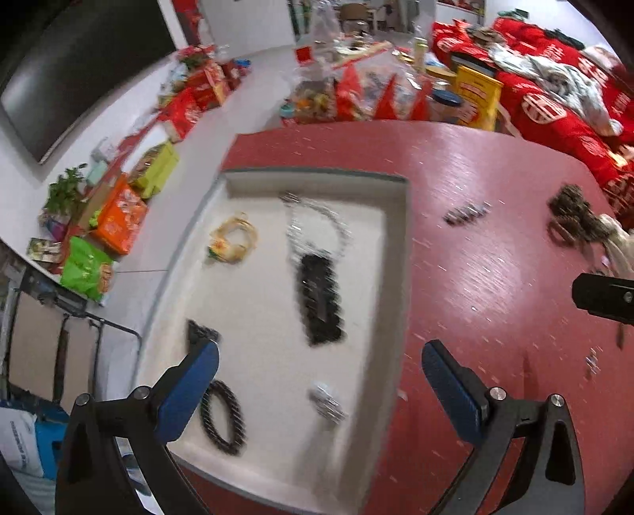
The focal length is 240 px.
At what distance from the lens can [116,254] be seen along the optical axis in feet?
3.380

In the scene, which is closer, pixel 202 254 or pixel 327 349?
pixel 327 349

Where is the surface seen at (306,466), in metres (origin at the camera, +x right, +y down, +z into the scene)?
(-0.010, 0.149, 0.142)

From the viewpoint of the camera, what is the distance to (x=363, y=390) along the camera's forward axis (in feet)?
0.544

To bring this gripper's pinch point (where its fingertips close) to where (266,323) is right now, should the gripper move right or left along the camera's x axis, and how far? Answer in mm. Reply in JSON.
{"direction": "left", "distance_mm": 44}

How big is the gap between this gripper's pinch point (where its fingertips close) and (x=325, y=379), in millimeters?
64

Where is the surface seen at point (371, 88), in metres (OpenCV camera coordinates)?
(0.157, -0.553, 0.576)

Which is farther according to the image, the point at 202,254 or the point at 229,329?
the point at 202,254

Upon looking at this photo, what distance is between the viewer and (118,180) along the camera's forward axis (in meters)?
0.917

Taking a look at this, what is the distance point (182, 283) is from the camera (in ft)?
0.721

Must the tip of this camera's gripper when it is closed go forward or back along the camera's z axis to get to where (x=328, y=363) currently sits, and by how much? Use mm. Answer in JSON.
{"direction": "forward", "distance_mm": 48}

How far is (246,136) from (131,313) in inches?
39.73

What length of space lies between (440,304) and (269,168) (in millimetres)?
218

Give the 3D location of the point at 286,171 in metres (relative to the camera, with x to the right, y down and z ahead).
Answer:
(-0.035, -0.105, 0.243)

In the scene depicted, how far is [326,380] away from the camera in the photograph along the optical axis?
173 millimetres

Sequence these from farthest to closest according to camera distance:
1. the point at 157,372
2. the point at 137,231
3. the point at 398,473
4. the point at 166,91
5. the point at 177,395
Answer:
1. the point at 166,91
2. the point at 137,231
3. the point at 157,372
4. the point at 398,473
5. the point at 177,395

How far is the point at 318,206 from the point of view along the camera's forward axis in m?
0.248

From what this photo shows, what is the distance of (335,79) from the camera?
0.618 m

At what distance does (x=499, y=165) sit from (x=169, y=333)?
0.465 m

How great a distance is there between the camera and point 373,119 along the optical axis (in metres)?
0.500

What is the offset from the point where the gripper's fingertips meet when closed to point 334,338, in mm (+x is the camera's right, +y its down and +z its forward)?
(12, 18, 53)

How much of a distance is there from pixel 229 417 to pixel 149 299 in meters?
1.003

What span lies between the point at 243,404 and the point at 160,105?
2329 millimetres

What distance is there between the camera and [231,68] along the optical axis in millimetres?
1742

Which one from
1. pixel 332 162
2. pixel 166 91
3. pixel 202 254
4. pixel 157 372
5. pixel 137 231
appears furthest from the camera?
pixel 166 91

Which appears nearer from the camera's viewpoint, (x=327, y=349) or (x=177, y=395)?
(x=177, y=395)

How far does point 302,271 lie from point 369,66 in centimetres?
79.3
